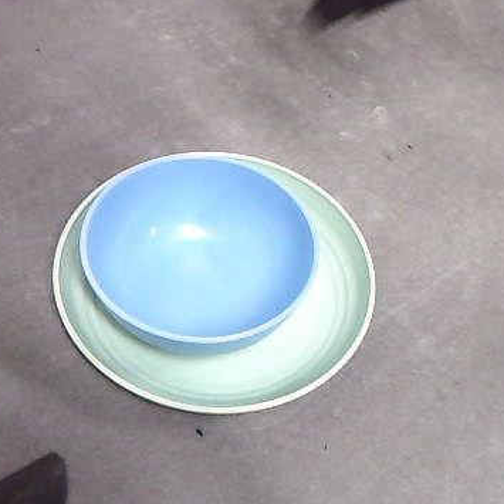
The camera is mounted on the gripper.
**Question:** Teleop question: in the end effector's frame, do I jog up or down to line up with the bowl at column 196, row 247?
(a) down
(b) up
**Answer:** (a)

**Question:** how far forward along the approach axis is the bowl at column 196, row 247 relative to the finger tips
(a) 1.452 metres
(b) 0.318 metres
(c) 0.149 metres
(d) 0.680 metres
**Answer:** (b)

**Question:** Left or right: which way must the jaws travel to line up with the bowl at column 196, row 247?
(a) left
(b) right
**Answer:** (a)

